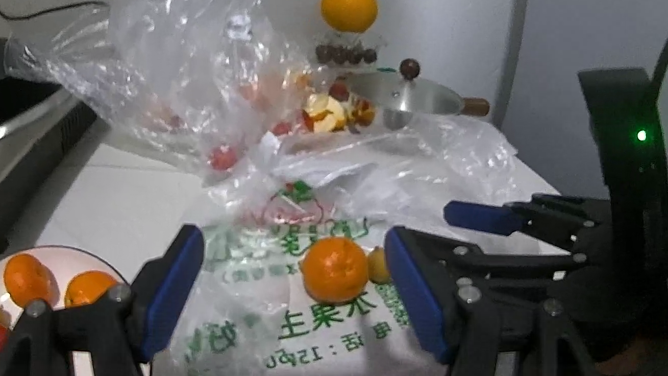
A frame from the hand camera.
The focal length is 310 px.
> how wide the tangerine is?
1.7 in.
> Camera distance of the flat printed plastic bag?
6.1 in.
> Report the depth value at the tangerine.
7.1 in.
